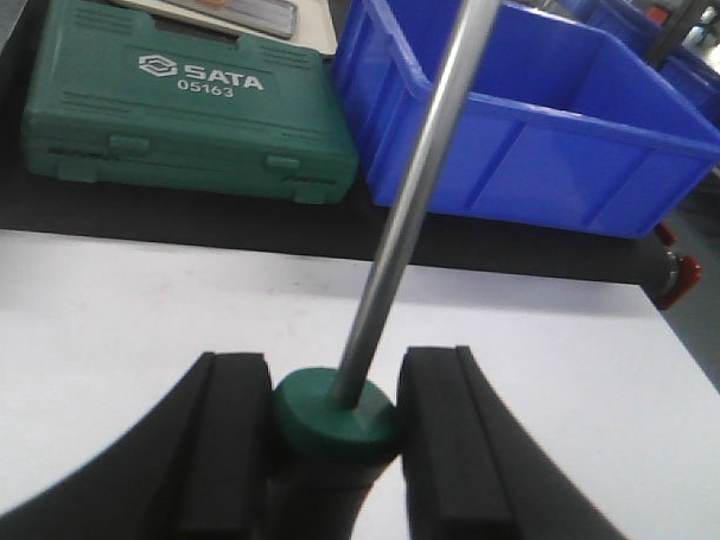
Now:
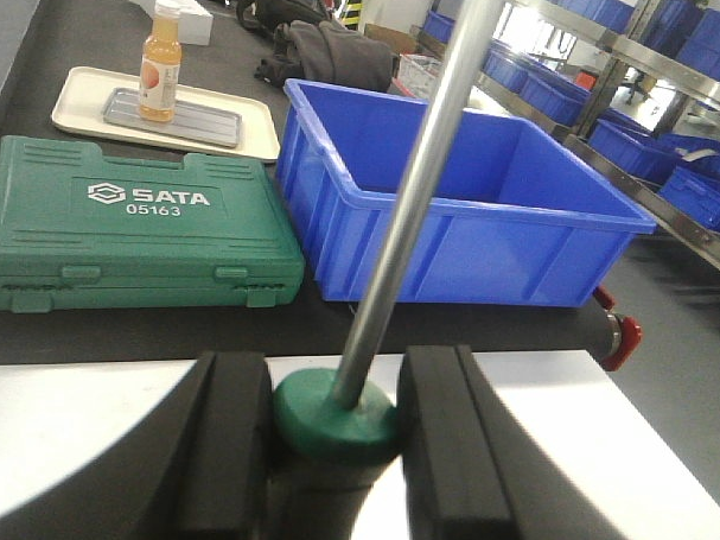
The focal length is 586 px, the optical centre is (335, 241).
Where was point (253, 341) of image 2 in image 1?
[297, 237]
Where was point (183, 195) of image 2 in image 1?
[236, 76]
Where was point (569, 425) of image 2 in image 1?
[616, 356]
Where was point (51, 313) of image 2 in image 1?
[97, 185]
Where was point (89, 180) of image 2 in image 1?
[141, 51]
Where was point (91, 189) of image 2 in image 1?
[143, 59]
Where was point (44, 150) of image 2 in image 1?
[94, 14]
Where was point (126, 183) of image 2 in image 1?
[178, 57]
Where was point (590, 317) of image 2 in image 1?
[647, 252]
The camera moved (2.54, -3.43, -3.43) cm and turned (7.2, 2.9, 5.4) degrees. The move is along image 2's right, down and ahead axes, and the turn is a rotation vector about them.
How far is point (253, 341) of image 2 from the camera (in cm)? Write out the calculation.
Match in image 1: (297, 237)
Lens distortion: small
Without the rotation = (297, 237) rotated by (-7.2, -2.9, -5.4) degrees = (270, 316)
Parallax in y = 316 − 341 = -25 px
Pixels from centre = 316 − 241 = 75 px
Depth = (focal length × move down − pixels from centre × move ahead) / parallax = (586 × (-3.43) − 75 × (-3.43)) / (-25) = (-2009.98 − (-257.25)) / (-25) = -1752.73 / (-25) = 70.1 cm
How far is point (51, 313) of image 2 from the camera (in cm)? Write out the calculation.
Match in image 1: (97, 185)
Lens distortion: small
Without the rotation = (97, 185) rotated by (-7.2, -2.9, -5.4) degrees = (61, 283)
Parallax in y = 283 − 313 = -30 px
Pixels from centre = 283 − 241 = 42 px
Depth = (focal length × move down − pixels from centre × move ahead) / parallax = (586 × (-3.43) − 42 × (-3.43)) / (-30) = (-2009.98 − (-144.06)) / (-30) = -1865.92 / (-30) = 62.2 cm
